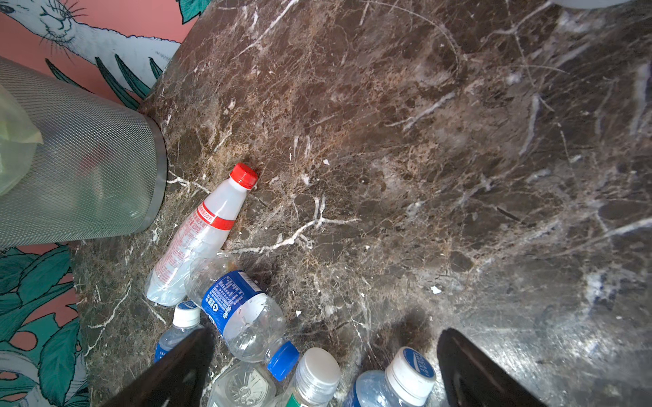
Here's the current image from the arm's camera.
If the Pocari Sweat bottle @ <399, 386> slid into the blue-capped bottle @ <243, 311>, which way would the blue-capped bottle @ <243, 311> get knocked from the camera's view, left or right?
left
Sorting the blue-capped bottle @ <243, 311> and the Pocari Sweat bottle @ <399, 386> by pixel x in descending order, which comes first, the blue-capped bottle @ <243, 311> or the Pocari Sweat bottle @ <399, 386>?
the Pocari Sweat bottle
